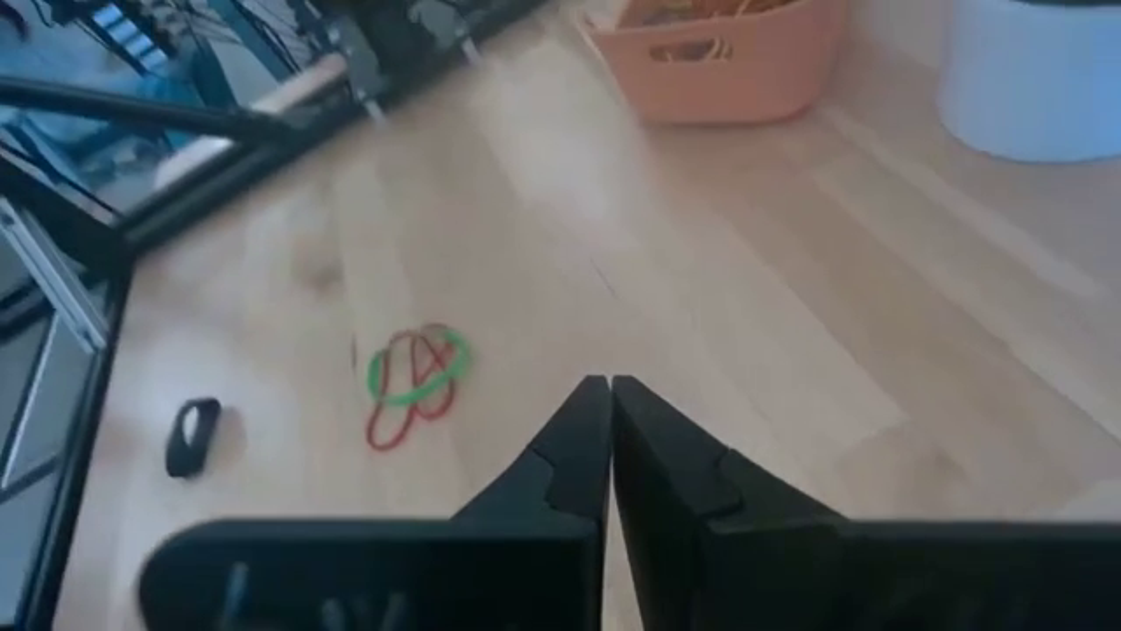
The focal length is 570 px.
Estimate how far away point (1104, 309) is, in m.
0.219
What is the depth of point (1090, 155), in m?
0.250
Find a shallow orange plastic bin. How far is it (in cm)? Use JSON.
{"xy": [754, 77], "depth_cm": 31.3}
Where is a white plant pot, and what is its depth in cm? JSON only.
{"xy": [1029, 95], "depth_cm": 24.0}
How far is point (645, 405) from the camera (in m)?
0.091
